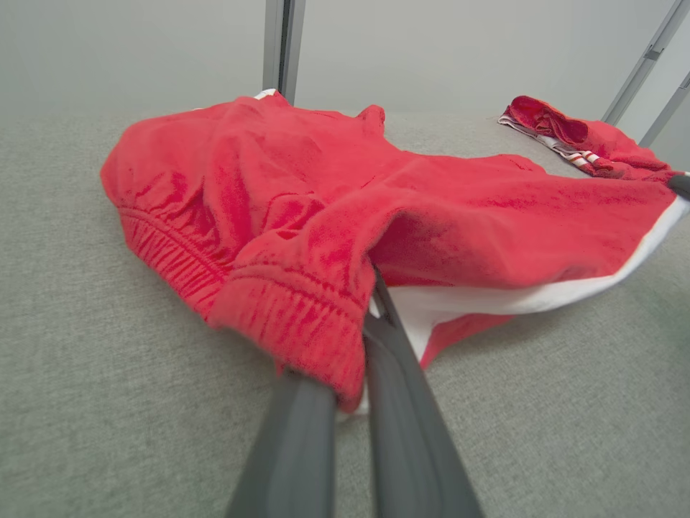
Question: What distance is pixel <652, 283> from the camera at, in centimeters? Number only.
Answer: 25.5

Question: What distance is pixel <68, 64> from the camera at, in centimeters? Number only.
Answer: 51.7

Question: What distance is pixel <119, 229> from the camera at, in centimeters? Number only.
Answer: 19.6

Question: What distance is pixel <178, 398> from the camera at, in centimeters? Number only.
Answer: 14.0

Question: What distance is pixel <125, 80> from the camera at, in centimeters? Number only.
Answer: 56.0

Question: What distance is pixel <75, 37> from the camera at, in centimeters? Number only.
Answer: 49.8

